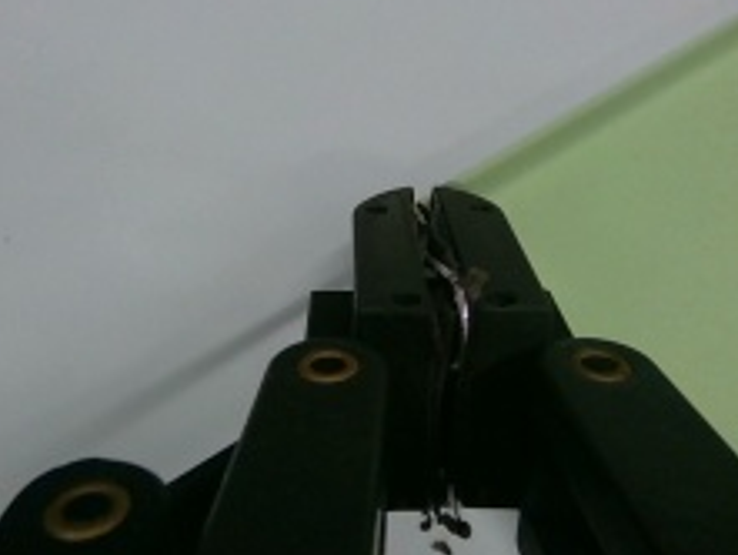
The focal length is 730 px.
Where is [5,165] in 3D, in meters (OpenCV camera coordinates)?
(-0.132, -0.041, 0.256)

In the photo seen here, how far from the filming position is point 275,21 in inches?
11.43

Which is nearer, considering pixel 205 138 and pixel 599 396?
pixel 599 396

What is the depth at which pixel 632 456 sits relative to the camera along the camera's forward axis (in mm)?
63

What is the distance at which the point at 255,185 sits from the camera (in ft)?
0.85

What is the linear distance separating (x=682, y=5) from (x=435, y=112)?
126 millimetres

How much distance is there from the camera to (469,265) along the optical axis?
9.3 cm

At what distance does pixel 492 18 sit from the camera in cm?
29.7

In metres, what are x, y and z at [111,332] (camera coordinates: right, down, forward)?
(-0.083, 0.018, 0.234)

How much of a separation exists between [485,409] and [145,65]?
23.9 centimetres

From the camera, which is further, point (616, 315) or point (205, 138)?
point (205, 138)

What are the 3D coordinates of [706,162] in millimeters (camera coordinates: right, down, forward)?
(126, -43, 270)

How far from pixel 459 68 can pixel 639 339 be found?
12.4 cm

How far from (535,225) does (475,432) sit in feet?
0.58

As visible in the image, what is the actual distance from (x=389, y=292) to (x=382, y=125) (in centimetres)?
19.4

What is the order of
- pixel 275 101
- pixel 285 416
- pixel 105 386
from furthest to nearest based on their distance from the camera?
pixel 275 101, pixel 105 386, pixel 285 416

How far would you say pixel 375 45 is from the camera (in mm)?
288

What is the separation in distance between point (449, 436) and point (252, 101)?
0.21m

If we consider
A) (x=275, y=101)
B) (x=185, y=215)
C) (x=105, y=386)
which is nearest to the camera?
(x=105, y=386)

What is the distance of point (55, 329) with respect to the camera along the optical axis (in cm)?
23.4

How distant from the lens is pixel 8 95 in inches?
10.58

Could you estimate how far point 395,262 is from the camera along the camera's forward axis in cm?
9.5

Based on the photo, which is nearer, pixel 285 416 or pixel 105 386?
pixel 285 416
